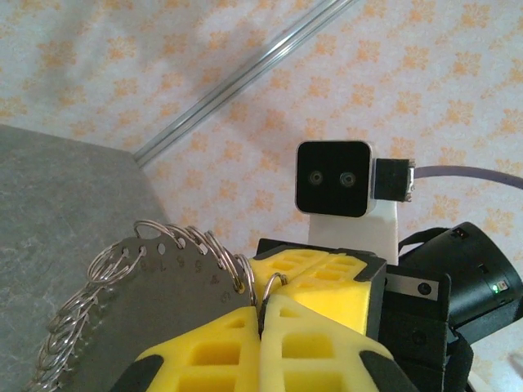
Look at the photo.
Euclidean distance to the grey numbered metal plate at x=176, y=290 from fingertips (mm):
40
